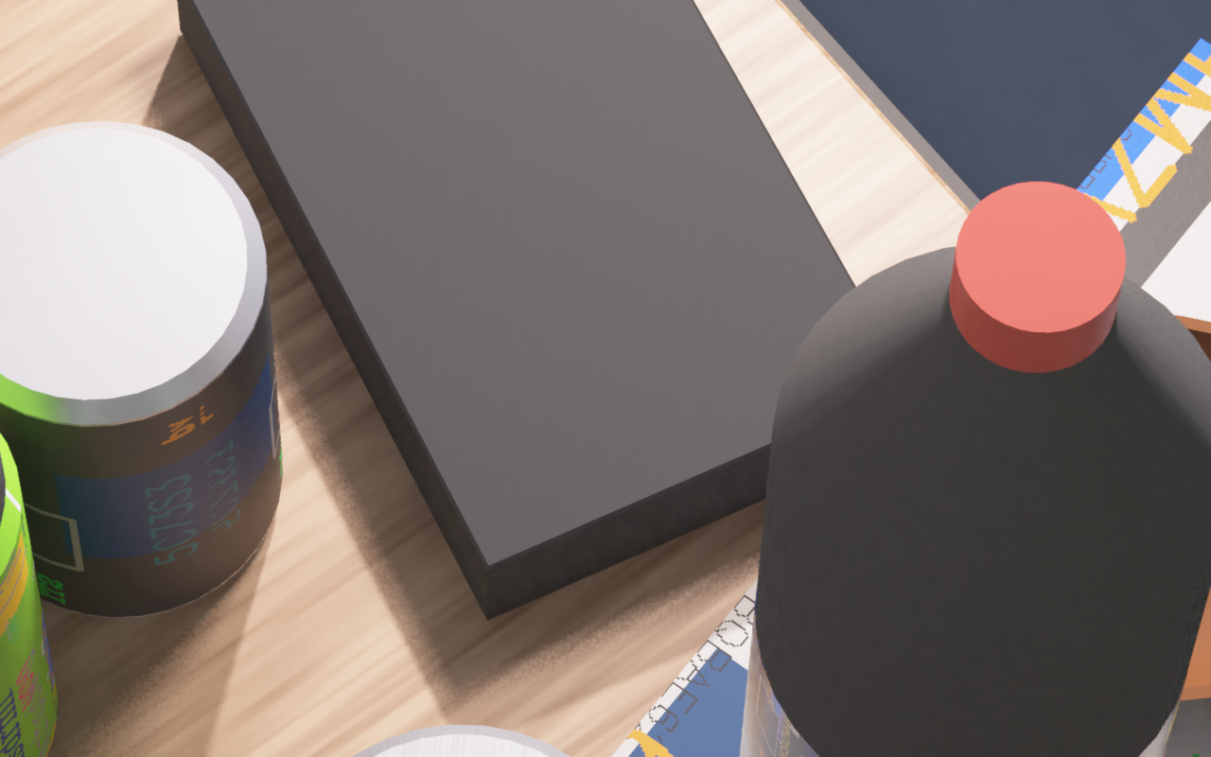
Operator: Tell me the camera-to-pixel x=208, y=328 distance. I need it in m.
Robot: 1.21
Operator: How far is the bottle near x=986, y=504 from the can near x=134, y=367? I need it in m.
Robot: 0.25
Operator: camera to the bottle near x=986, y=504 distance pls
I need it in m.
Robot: 1.03
